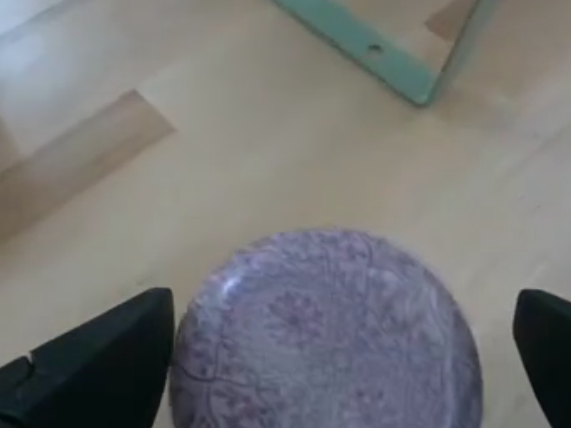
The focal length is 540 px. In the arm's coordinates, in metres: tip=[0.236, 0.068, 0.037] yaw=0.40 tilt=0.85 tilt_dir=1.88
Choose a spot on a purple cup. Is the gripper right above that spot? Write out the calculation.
Purple cup: pixel (324, 350)
Spot straight below the gripper: (348, 311)
Gap right in the picture ≈ -0.007 m
Gap up in the picture ≈ -0.012 m
Picture right, in the arm's axes = (cos(yaw), sin(yaw)) = (cos(0.40), sin(0.40)) = (0.921, 0.389)
Picture up, in the arm's axes = (-sin(yaw), cos(yaw)) = (-0.389, 0.921)
Move = gap right × picture right + gap up × picture up = -0.007 × (0.921, 0.389) + (-0.012) × (-0.389, 0.921) = (-0.002, -0.014) m
New position = tip + move = (0.236, 0.068) + (-0.002, -0.014) = (0.234, 0.054) m
Distance to move = √((-0.002)² + (-0.014)²) = 0.014 m
Lined up (within 0.02 m)? 0.014 < 0.02, so yes
